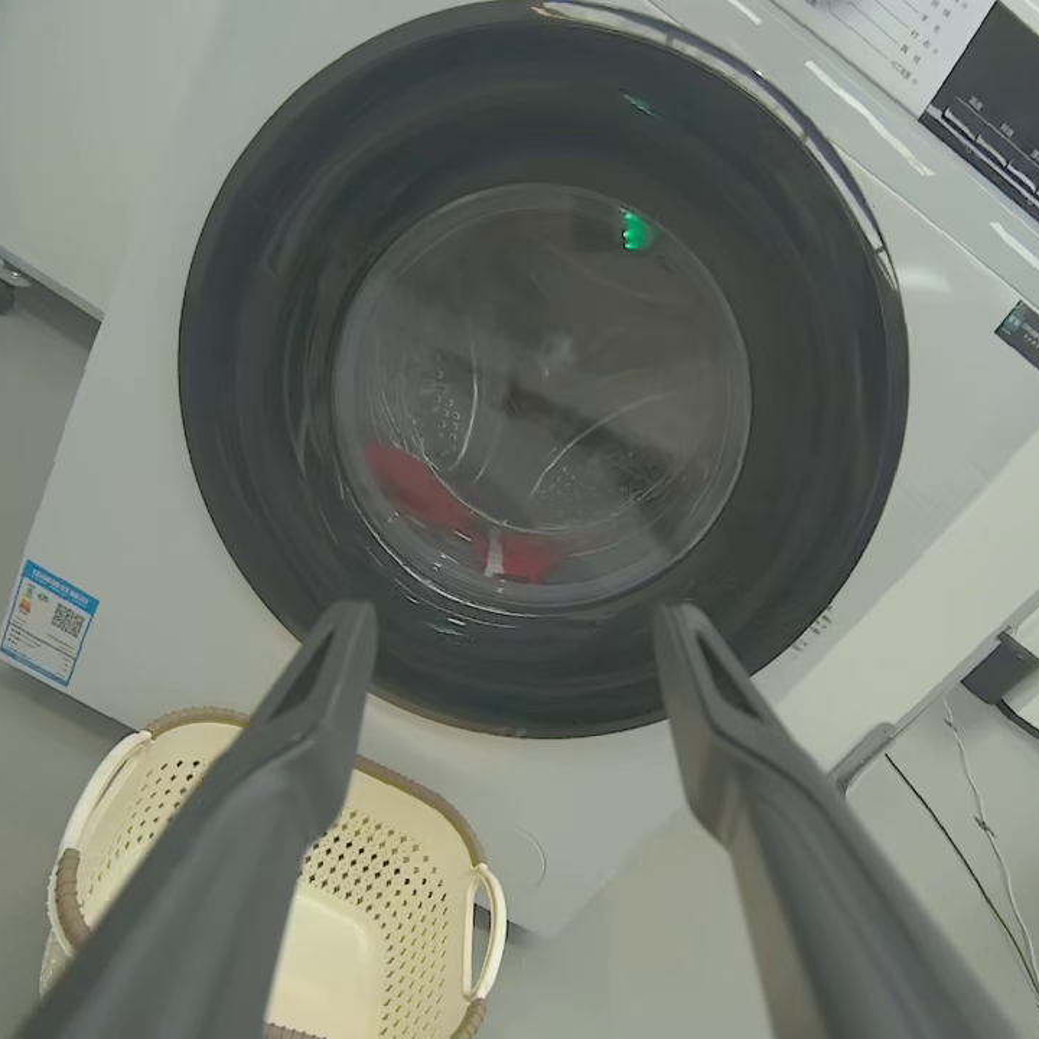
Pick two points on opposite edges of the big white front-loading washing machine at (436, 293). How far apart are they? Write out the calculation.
Physical span ~ 59.7 cm
Endpoints: (163, 155), (929, 543)
Span in pixels = sqrt((929 - 163)**2 + (543 - 155)**2) = 859 px
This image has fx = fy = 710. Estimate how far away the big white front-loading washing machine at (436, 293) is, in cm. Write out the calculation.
Distance from the camera = focal length * physical span / span in pixels = 710 * 59.7 / 859 = 49.3 cm
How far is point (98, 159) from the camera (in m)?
1.038
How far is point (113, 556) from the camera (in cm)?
56.9
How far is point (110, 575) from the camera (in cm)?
57.5
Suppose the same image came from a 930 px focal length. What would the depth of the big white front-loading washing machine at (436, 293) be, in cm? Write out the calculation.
Distance from the camera = focal length * physical span / span in pixels = 930 * 59.7 / 859 = 64.6 cm
